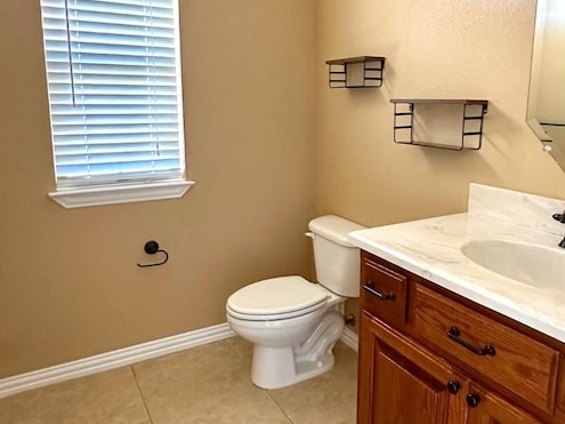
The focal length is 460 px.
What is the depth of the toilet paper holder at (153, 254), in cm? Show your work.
Endpoints: (136, 263), (167, 263)
Real span ≈ 15.7 cm
Span in the image = 167 - 136 = 31 px
Distance from the camera = focal length * real span / span in the image = 460 * 15.7 / 31 = 233.0 cm
